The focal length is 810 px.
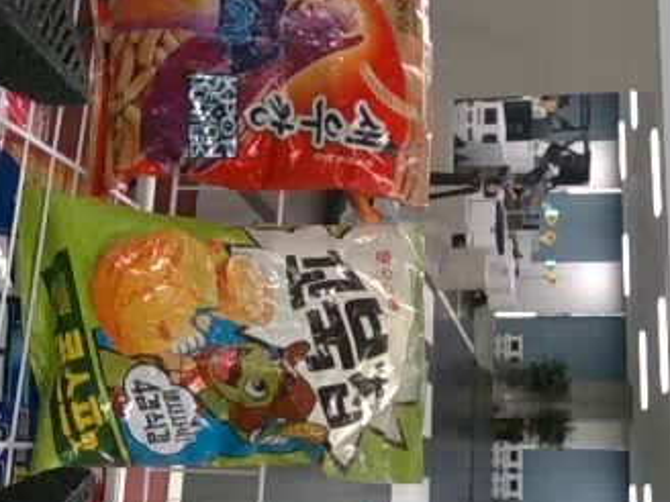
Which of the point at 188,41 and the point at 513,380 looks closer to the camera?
the point at 188,41

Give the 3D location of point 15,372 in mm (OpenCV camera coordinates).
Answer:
(-184, 71, 479)

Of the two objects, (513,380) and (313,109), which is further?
(513,380)

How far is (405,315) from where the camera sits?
47.7cm

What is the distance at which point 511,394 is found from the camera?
734.7 cm

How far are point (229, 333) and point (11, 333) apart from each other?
0.13 meters

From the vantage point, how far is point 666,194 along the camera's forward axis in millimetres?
471

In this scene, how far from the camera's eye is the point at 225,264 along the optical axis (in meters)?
0.46

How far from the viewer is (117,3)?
1.618ft

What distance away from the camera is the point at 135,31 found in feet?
1.61

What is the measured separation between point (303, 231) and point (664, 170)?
0.729 feet

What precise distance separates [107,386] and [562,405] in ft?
23.68

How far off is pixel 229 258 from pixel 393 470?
161 millimetres

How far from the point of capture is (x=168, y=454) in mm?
450

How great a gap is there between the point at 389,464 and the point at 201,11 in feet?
0.96

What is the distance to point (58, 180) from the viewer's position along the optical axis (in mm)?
501

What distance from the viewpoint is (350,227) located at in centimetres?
50.7

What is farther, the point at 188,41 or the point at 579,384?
the point at 579,384

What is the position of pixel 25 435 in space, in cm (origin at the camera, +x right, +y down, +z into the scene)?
(-17.9, 10.8, 47.8)

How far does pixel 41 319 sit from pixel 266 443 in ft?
0.46

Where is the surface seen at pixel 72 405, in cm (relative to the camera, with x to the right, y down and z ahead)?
(-13.7, 8.2, 43.2)
